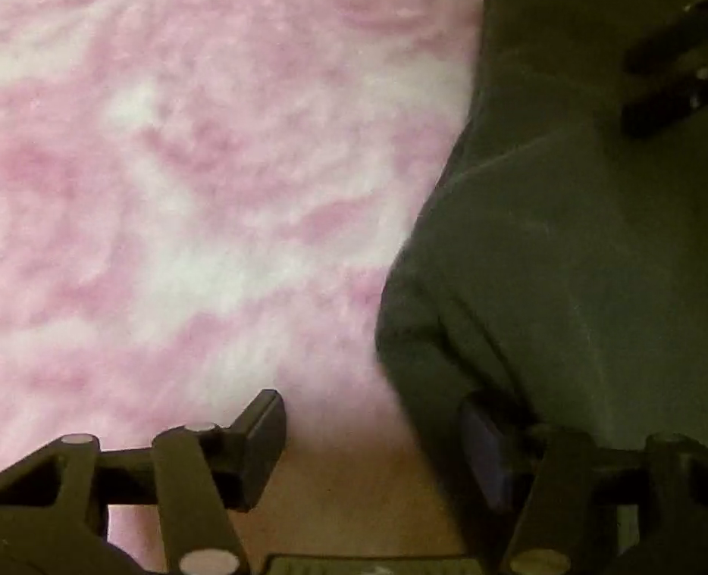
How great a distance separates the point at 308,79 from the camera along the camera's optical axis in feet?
0.709

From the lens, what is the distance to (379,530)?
0.514 ft

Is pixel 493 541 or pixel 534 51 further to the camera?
pixel 534 51

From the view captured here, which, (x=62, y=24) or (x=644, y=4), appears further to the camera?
(x=644, y=4)

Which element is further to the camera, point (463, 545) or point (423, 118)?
point (423, 118)

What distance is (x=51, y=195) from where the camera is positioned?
168 mm

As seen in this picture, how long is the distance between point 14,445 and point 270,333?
0.087 metres

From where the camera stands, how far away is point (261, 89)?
20.8 centimetres

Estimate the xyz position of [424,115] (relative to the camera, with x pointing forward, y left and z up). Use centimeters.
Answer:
(22.6, -2.9, 7.2)

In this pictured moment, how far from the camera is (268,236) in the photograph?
18.5 centimetres

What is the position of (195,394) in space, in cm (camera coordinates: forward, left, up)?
(15.9, 4.7, -3.1)

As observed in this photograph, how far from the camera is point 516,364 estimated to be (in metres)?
0.155

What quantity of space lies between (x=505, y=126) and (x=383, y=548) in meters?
0.157

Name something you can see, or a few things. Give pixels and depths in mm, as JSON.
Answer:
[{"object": "dark garment", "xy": [607, 253], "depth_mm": 182}, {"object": "pink blanket", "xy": [107, 147], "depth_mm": 181}]

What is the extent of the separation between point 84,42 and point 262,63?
2.99 inches

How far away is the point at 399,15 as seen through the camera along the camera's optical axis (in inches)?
9.72

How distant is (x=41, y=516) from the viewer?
64 millimetres

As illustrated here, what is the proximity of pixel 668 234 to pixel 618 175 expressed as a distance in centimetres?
3.0
